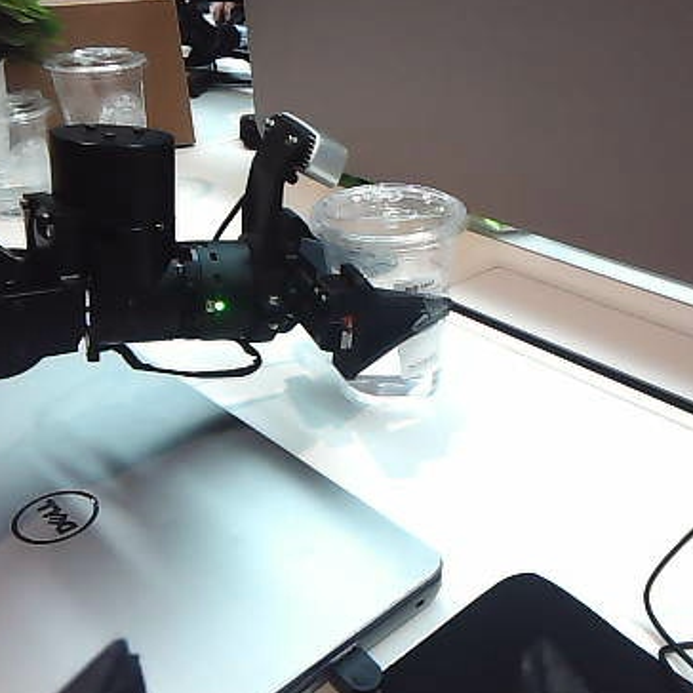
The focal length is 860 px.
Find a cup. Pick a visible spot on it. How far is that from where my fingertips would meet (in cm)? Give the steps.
Where the fingertips would meet: pixel (335, 675), depth: about 9.6 cm
Cup: pixel (98, 79), depth: about 84.2 cm
Forward = object depth - fingertip depth = 84.2 - 9.6 = 74.6 cm
Right of the fingertips: about -29.9 cm
Down from the fingertips: about -28.8 cm
Total distance = sqrt(forward^2 + right^2 + down^2) = sqrt(74.6^2 + (-29.9)^2 + (-28.8)^2) = 85.4 cm
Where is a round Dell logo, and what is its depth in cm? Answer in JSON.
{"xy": [56, 516], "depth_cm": 42.8}
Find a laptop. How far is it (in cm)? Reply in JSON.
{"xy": [103, 507], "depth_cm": 43.4}
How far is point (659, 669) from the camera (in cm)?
35.9
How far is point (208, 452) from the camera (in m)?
0.474
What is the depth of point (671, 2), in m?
0.590
